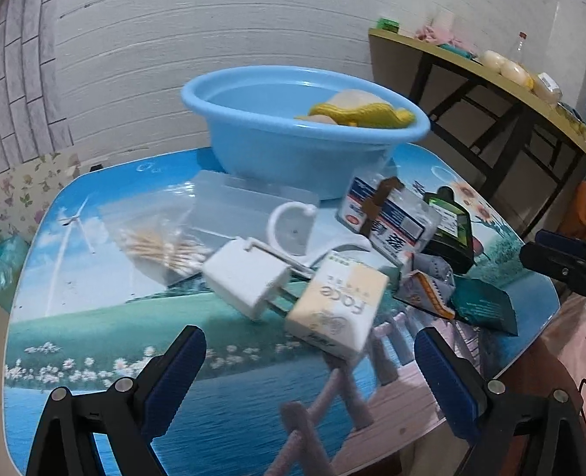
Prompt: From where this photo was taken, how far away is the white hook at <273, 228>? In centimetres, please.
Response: The white hook at <273, 228> sits about 17.4 cm away.

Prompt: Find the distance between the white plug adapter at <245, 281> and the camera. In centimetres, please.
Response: The camera is 15.6 cm from the white plug adapter at <245, 281>.

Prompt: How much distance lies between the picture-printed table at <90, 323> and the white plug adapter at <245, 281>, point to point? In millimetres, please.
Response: Looks like 125 mm.

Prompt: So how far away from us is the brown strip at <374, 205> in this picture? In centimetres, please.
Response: Depth: 19.7 cm.

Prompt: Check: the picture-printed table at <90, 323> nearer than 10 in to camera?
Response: Yes

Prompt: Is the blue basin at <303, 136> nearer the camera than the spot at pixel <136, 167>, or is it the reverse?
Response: The blue basin at <303, 136> is the nearer one.

